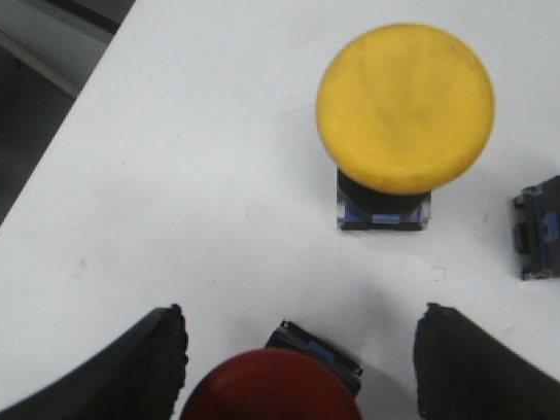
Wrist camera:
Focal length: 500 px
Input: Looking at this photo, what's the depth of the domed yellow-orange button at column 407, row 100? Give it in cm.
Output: 10.7
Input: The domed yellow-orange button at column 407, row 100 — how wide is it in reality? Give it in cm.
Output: 3.8
